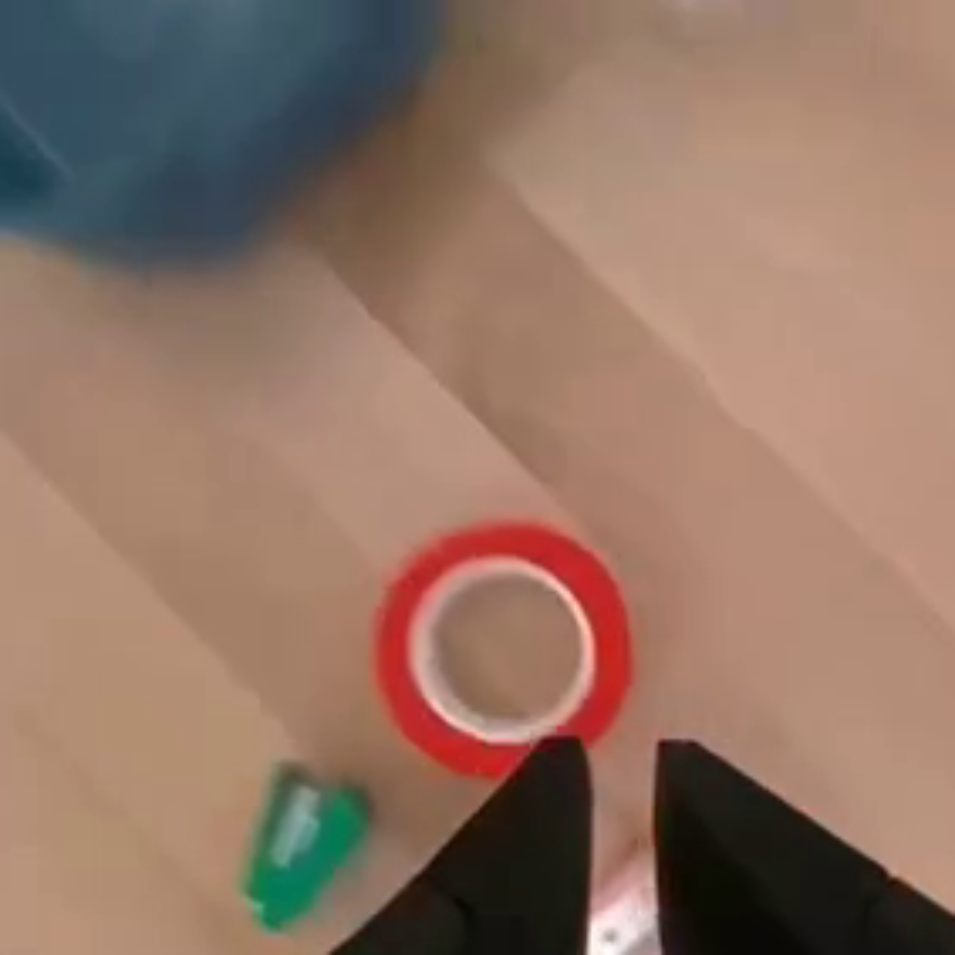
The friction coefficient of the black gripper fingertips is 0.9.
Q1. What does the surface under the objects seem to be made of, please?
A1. It seems to be made of wood.

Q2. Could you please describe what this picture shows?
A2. A red roll of tape and a small green object lie on a wood-look surface, with a blurry blue object at the upper left and dark gripper fingers at the bottom.

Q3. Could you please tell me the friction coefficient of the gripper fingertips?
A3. The friction coefficient of the gripper fingertips is 0.9.

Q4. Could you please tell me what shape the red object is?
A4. It is shaped like a ring.

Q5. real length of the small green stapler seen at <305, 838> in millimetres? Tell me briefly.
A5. About 39 mm, I think.

